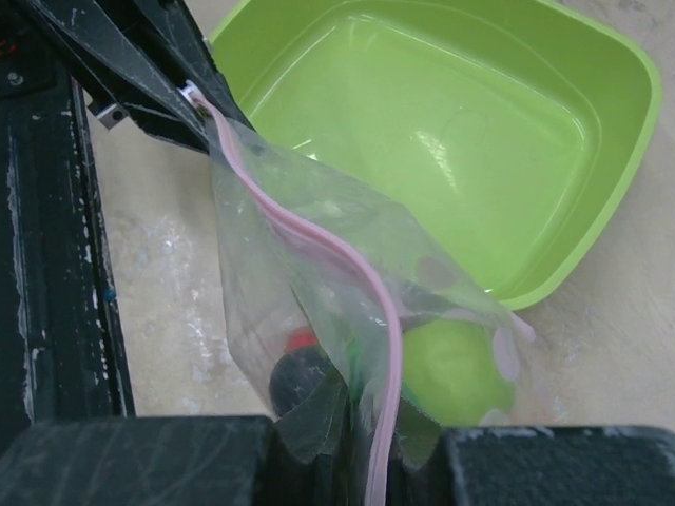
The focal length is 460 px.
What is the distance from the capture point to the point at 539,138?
1.391 feet

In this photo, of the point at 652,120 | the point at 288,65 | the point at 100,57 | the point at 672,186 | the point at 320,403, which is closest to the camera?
the point at 320,403

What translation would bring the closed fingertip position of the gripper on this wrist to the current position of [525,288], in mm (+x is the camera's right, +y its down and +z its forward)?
(130, -12, 180)

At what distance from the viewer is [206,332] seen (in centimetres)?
39.8

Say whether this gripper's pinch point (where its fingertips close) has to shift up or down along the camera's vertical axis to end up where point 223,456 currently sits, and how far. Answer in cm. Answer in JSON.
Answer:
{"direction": "up", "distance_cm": 2.3}

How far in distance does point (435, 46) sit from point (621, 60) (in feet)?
0.59

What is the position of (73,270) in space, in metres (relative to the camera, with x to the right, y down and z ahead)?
(-0.240, 0.016, 0.429)

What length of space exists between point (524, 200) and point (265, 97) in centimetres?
27.6

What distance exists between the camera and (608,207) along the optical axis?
0.31 meters

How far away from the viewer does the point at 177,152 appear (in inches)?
18.44

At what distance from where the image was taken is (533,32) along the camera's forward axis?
0.41m

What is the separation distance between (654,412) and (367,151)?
1.072 ft

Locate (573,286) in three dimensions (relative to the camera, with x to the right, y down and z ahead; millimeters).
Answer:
(200, 28, 375)

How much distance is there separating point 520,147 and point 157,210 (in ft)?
1.15

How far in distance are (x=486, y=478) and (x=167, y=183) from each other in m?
0.47

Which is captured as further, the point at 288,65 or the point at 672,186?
the point at 288,65

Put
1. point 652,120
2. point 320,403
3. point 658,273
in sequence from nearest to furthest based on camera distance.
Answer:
point 320,403 < point 652,120 < point 658,273

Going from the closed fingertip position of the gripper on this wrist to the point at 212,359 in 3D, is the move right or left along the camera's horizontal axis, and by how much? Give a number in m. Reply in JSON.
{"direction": "left", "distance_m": 0.111}

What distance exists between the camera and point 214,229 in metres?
0.43

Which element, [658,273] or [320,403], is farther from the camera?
[658,273]

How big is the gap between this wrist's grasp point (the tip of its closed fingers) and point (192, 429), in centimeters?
11.6

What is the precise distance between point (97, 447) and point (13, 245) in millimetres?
496

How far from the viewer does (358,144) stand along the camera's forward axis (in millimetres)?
444

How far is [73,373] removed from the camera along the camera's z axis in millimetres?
394

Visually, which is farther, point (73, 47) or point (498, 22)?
point (498, 22)

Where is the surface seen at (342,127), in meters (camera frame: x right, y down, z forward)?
(0.005, -0.124, 0.453)

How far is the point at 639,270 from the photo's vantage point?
0.37m
